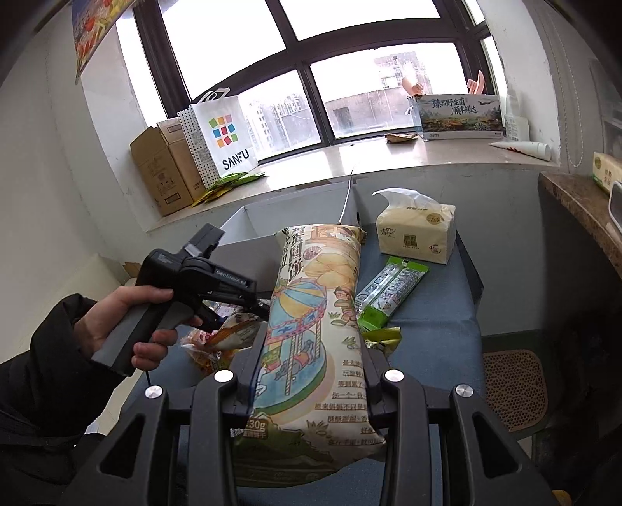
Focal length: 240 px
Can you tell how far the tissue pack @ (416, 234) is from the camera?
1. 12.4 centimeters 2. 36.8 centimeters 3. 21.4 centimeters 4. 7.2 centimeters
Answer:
2
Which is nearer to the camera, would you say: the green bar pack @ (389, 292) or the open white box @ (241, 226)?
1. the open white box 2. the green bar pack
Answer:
2
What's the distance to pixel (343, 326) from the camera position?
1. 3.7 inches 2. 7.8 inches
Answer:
1
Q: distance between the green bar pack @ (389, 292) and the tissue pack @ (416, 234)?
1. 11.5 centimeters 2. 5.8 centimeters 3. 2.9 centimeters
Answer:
1
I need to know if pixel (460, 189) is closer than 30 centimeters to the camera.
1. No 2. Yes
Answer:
1
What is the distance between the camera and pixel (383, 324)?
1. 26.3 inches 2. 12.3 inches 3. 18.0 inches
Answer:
2
